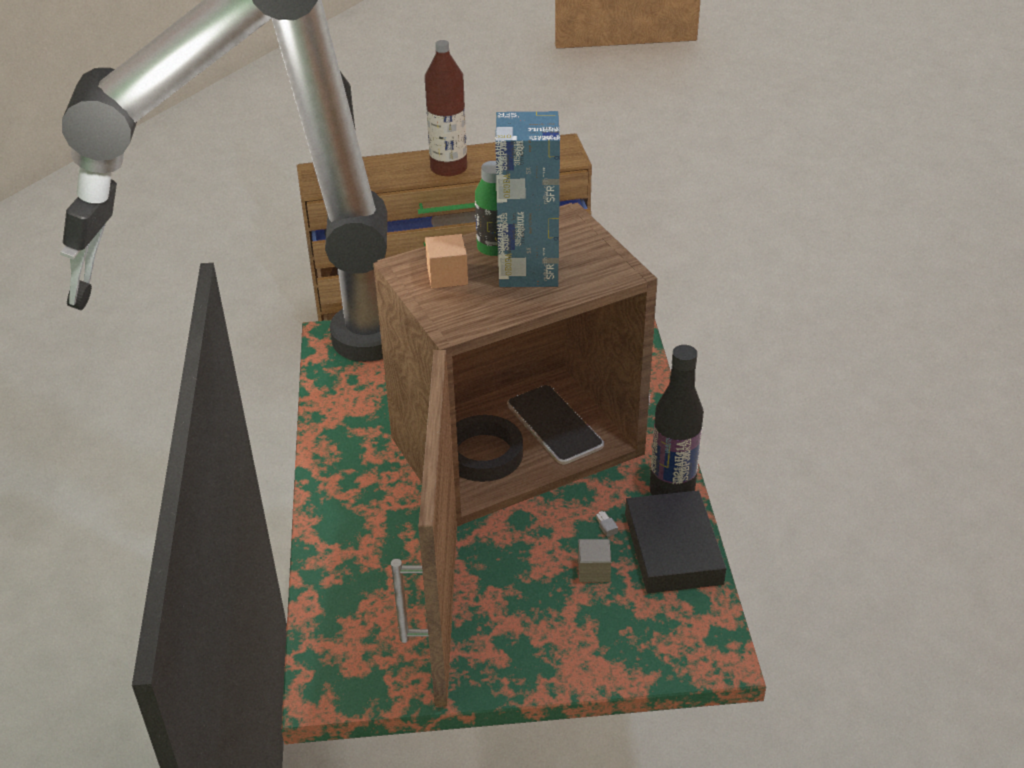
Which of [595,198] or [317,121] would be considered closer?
[317,121]

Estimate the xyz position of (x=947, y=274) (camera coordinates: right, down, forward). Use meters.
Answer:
(1.145, -0.288, 3.322)

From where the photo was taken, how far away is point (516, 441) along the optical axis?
1684mm

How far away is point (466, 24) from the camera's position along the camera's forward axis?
14.903ft

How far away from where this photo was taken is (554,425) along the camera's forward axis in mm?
1731

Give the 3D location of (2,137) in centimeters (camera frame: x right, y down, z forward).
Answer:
(-145.0, -70.2, 359.7)

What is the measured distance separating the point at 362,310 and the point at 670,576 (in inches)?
24.52

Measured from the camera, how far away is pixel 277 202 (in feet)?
11.955

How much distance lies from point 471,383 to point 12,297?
6.562ft

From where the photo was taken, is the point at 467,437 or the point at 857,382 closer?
the point at 467,437

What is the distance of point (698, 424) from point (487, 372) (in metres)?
0.339

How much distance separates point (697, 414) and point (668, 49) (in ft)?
10.058

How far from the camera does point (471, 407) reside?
177.5cm

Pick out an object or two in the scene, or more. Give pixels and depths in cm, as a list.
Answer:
- block (594, 560): 152.2 cm
- cap (81, 296): 181.0 cm

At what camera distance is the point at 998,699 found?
90.77 inches

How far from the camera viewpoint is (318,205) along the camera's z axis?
2.886 m

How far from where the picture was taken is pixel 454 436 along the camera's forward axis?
4.989ft
